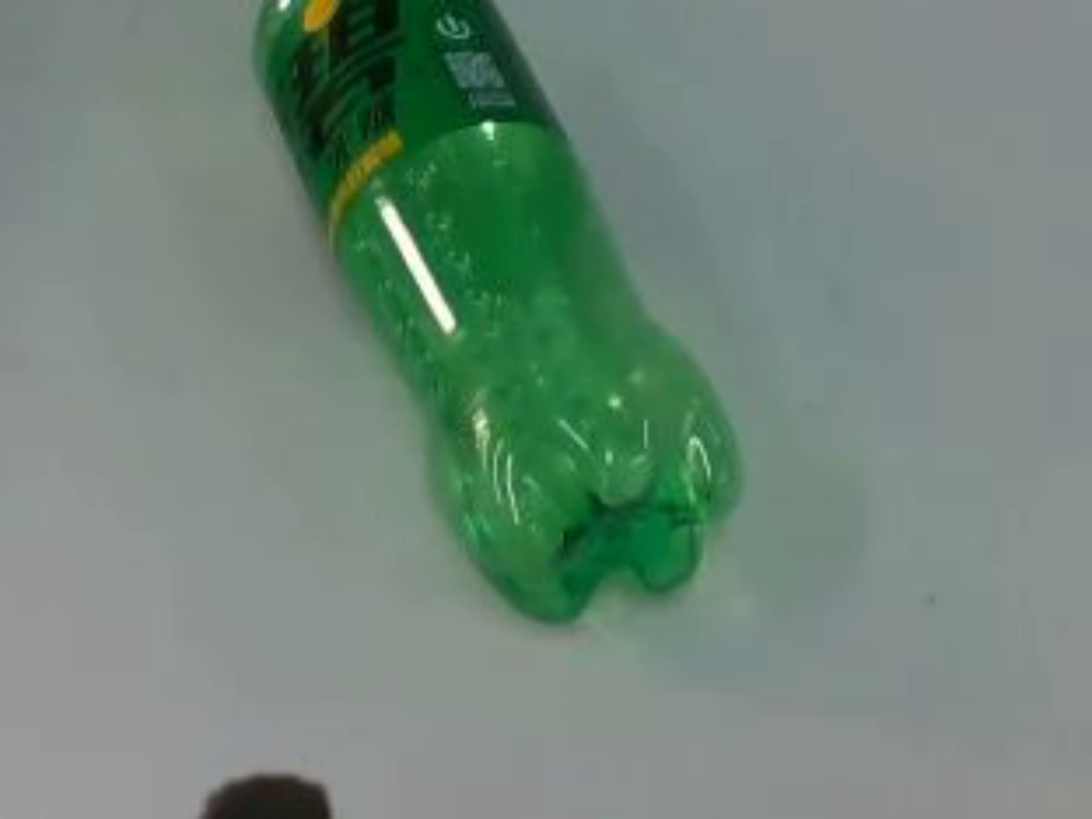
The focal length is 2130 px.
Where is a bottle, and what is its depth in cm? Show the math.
Position in the image: (582, 439)
Edges: (348, 276), (567, 152)
Apparent span = √((567 − 348)² + (276 − 152)²) = 252 px
Real span ≈ 5.6 cm
Distance = focal length × real span / apparent span = 2130 × 5.6 / 252 = 47.3 cm
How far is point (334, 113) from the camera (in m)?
0.486
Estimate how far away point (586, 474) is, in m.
0.435
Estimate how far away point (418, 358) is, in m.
0.466
